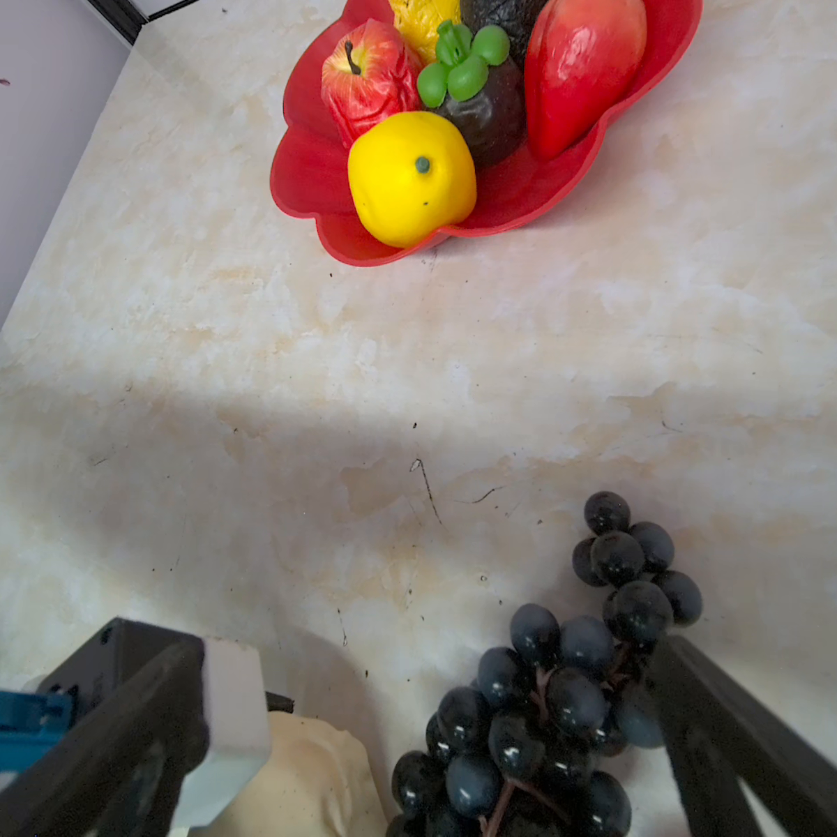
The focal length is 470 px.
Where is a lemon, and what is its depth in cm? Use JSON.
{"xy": [412, 167], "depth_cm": 21.8}
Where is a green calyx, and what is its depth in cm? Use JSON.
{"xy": [459, 74], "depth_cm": 24.4}
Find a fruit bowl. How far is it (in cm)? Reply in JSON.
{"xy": [524, 176], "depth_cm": 27.6}
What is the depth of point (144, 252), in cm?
45.0
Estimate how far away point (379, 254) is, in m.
0.249
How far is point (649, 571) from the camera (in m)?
0.181
